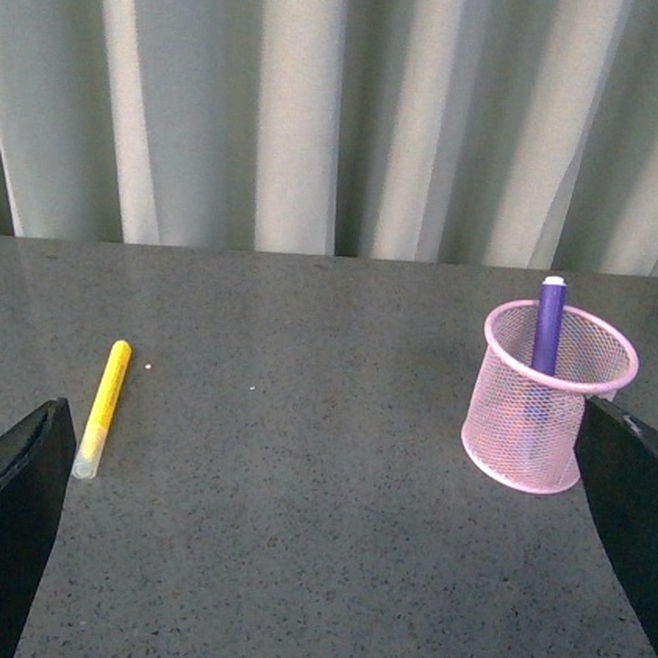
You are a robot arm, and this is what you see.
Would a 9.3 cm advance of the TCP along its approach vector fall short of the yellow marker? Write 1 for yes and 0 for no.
1
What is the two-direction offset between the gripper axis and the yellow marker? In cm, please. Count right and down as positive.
[-12.1, +22.7]
